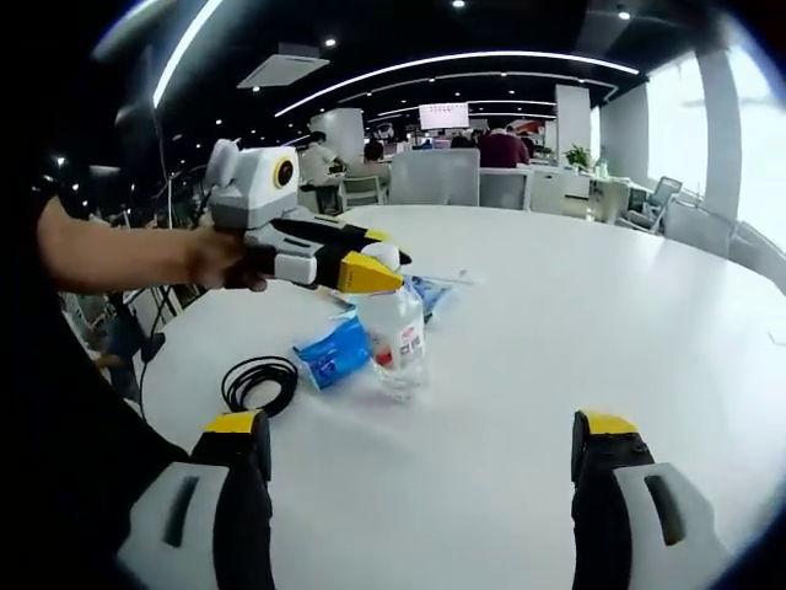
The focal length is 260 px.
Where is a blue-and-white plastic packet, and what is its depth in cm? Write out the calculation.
Location: (332, 352)
Edges: (326, 335), (350, 374)
Size in the image = √((350 − 326)² + (374 − 335)²) = 46 px
Physical size ≈ 6.2 cm
Distance = focal length × physical size / size in the image = 260 × 6.2 / 46 = 35.0 cm
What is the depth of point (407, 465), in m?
0.225
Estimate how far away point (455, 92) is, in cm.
437.4
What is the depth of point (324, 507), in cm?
18.5
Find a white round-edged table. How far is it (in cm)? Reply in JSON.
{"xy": [577, 332], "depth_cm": 35.4}
